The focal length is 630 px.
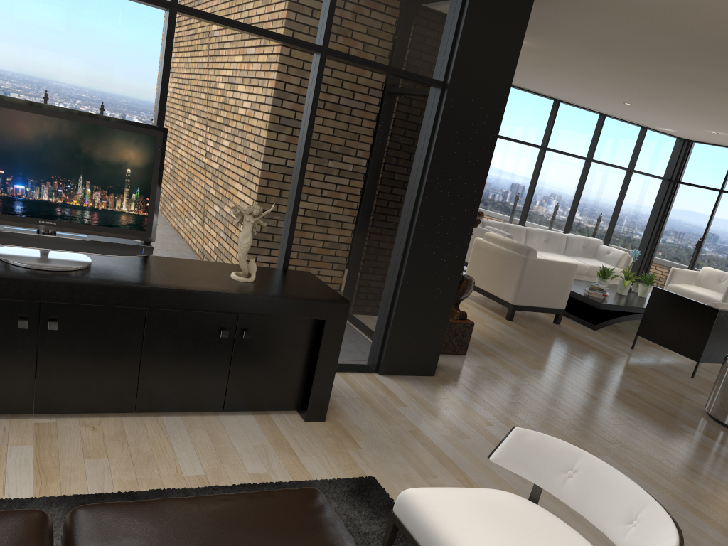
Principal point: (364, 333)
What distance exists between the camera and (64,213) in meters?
2.96

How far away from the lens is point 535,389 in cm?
506

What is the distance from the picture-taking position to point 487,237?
25.0 ft

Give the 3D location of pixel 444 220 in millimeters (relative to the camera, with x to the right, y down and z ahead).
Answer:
(562, -782, 4368)

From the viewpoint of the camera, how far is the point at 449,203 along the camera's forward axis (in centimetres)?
433

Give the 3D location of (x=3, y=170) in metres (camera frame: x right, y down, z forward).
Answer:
(-1.60, -0.72, 2.79)

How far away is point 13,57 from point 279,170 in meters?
1.47

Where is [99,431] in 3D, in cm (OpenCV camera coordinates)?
(-128, 48, 305)

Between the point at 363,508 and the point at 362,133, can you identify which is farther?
the point at 362,133

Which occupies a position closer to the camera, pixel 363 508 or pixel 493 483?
pixel 363 508

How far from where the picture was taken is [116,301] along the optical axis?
9.55ft

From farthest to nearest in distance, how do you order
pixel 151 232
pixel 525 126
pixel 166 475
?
1. pixel 525 126
2. pixel 151 232
3. pixel 166 475

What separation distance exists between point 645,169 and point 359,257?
8294mm

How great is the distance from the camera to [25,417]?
3.03 metres

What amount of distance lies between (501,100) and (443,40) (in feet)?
1.84

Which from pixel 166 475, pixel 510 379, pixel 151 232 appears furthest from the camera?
pixel 510 379

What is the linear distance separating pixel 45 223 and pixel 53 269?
25 cm

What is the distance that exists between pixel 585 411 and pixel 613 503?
2.71 m

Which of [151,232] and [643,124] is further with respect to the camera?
[643,124]

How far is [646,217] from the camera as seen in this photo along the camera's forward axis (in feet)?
36.4

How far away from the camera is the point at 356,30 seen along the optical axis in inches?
147

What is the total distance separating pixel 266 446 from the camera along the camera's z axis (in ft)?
10.7

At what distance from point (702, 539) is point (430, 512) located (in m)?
1.96
